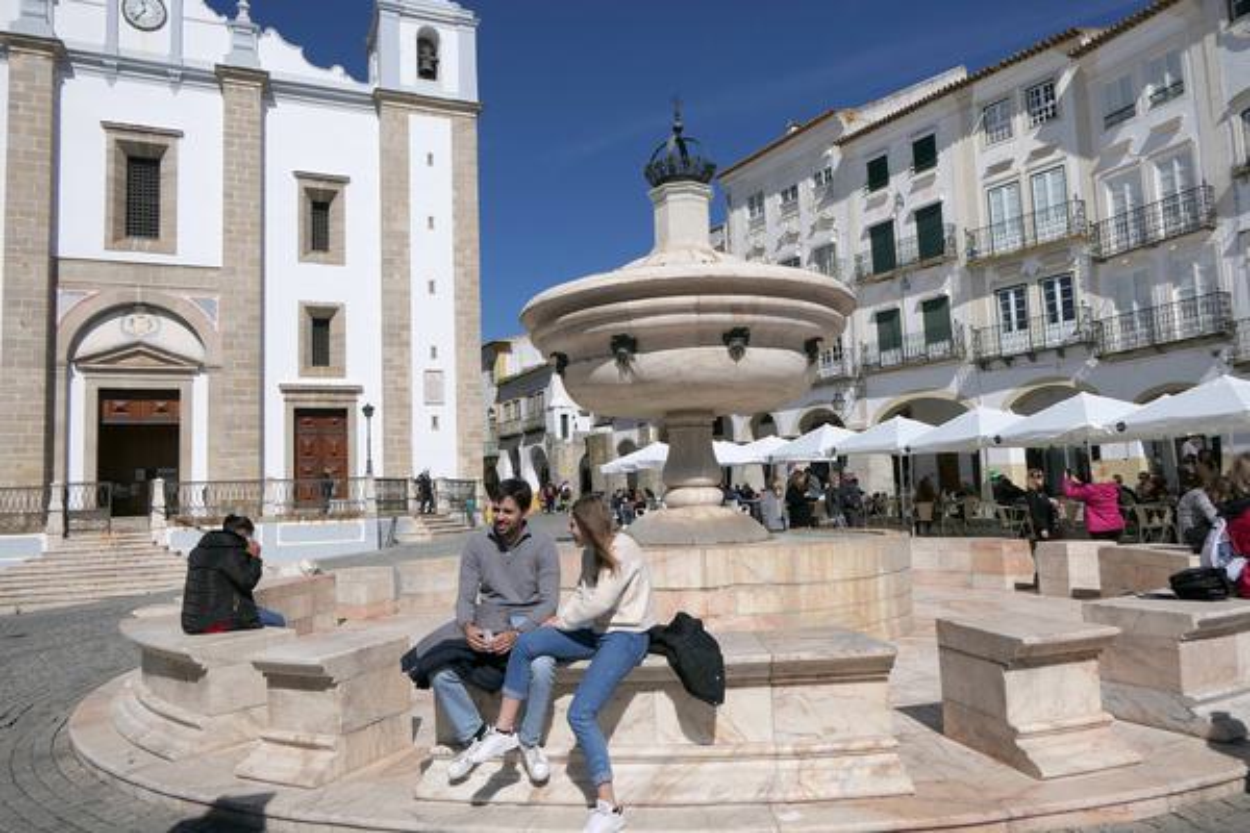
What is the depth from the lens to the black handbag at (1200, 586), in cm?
452.3
